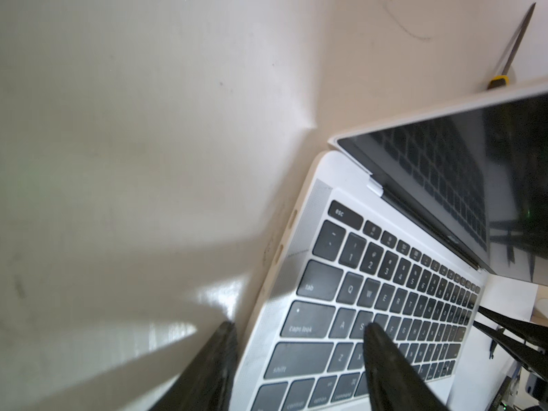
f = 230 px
Would a 29 cm advance of the TCP along its approach vector fall short of the screwdriver near (518, 47)? True or false? Answer: false
Where is the screwdriver near (518, 47) left-right relative to the gripper fingers, and how far? Answer: right: 22.3 cm
Please report the up or down distance, in the wrist camera image, between the gripper's pointing line and the screwdriver near (518, 47). Answer: up: 11.7 cm
